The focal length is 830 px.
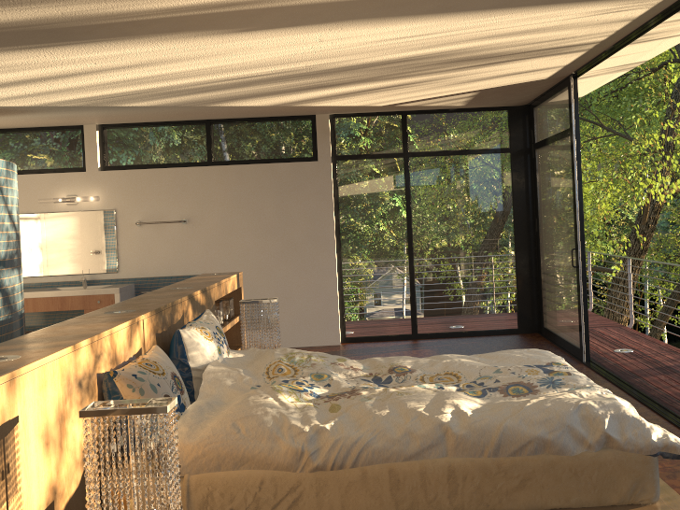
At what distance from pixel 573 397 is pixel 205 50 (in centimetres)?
208

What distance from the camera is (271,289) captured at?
8908 millimetres

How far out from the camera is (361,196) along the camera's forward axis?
8.94 metres

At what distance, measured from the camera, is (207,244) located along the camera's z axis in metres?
8.91

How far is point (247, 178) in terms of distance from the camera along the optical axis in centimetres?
886

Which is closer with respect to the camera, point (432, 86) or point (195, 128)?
point (432, 86)

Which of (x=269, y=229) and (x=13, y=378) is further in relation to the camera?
(x=269, y=229)

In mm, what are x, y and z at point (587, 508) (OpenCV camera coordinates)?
(891, 911, 2947)

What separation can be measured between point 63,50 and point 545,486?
2378 millimetres

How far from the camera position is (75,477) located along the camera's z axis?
2.80m

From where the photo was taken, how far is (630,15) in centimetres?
465

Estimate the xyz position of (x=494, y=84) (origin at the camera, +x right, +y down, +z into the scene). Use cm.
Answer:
(125, -138, 658)

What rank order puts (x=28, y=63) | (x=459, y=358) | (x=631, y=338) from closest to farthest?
(x=28, y=63) < (x=459, y=358) < (x=631, y=338)

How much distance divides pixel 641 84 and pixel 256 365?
15.1 m

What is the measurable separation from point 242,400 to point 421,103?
4.16 m

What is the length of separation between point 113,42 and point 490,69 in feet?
10.7

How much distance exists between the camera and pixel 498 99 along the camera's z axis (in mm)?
7763

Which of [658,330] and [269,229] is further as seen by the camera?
[658,330]

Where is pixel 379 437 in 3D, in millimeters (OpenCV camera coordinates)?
(146, 666, 3037)

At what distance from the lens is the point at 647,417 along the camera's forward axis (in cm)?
514

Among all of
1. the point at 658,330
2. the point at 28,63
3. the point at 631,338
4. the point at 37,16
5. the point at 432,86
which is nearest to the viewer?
the point at 37,16

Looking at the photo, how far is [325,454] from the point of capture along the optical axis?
300 cm

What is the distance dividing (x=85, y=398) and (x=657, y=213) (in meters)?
10.7
